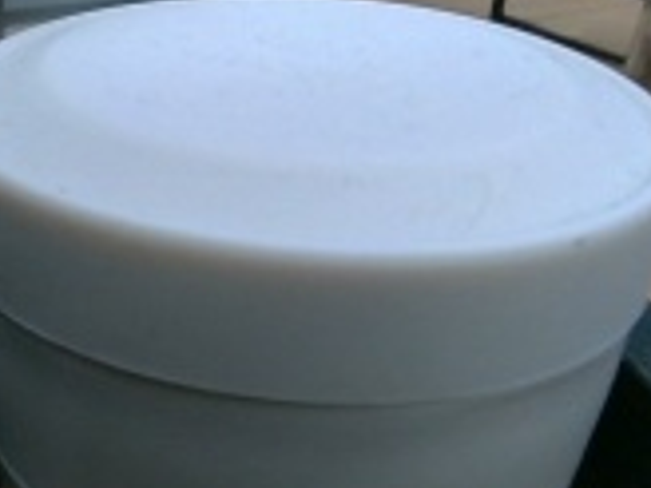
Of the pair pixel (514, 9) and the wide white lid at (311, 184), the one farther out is pixel (514, 9).
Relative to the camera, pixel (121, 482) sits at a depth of 2.4 inches.
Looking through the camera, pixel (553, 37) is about 22.0 inches away.
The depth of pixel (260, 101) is 2.7 inches.
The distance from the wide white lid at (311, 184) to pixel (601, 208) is 0.8 inches.
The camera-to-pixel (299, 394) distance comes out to 2.2 inches.
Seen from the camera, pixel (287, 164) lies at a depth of 2.4 inches.
